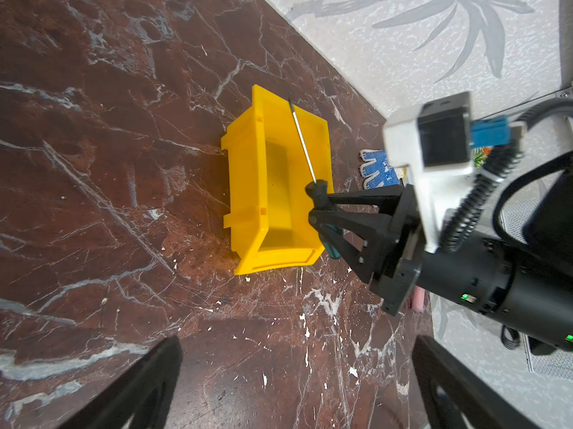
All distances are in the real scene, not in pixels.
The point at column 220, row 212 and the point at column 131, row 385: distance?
22.3 centimetres
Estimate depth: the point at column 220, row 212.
28.5 centimetres
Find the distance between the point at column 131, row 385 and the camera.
7.0 centimetres
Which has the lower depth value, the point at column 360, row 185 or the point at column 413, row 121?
the point at column 413, row 121
